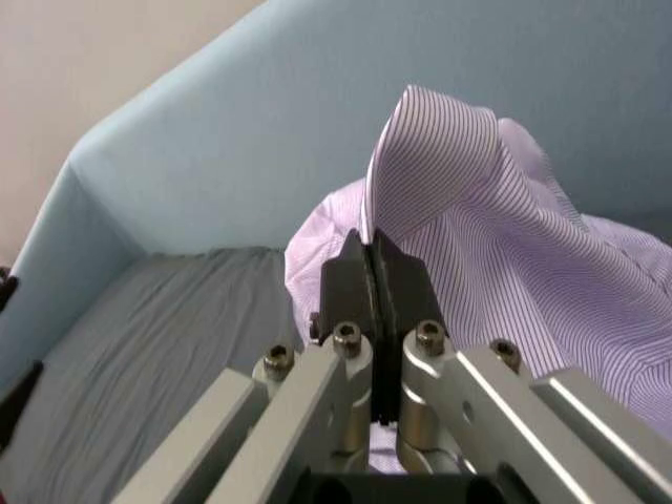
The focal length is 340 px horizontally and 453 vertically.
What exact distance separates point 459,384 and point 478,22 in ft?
1.489

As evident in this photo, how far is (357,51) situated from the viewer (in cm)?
52.5

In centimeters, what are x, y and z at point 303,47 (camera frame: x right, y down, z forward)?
(-4.7, -25.4, 56.4)

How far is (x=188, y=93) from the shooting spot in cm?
74.2

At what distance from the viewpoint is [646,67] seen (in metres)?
0.376

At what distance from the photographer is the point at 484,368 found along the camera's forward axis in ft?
0.249

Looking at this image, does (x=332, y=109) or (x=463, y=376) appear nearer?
(x=463, y=376)

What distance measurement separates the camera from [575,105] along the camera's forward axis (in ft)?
1.391

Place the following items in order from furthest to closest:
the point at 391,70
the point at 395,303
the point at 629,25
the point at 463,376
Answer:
the point at 391,70 → the point at 629,25 → the point at 395,303 → the point at 463,376

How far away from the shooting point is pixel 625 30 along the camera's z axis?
37.0 centimetres

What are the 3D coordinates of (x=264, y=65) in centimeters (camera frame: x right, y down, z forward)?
(-12.4, -25.5, 61.9)

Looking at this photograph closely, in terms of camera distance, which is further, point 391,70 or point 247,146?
point 247,146

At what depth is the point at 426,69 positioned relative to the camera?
19.35 inches

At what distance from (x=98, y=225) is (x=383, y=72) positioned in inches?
47.16

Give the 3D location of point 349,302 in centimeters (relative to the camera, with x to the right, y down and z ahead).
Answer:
(0.5, 1.2, 11.2)

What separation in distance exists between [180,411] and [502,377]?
0.619 meters

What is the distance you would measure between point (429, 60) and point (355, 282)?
1.446 ft

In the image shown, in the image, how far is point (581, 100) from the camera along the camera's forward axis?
0.419 metres

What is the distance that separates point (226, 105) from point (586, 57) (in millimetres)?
607

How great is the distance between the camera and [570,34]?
15.41 inches

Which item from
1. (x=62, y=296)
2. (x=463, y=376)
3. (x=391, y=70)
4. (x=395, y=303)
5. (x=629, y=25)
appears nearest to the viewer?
(x=463, y=376)

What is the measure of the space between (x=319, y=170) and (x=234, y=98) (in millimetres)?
204

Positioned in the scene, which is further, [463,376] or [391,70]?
[391,70]
